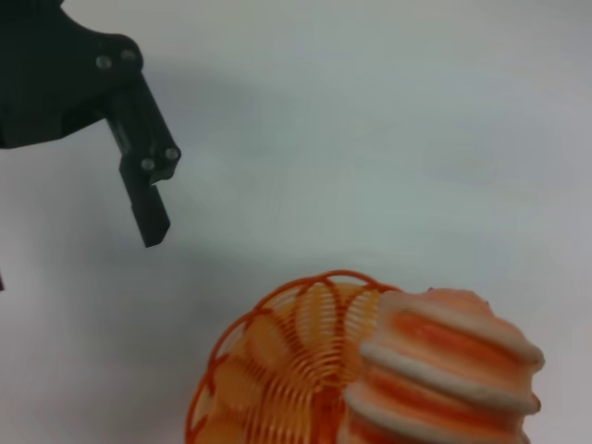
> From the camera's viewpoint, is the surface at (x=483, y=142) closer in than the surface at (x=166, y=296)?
no
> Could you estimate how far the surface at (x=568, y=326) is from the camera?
36 centimetres
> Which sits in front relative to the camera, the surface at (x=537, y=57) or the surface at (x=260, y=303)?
the surface at (x=260, y=303)
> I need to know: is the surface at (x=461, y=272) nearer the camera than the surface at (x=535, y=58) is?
yes
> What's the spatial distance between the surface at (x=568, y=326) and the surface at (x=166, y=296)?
25 centimetres
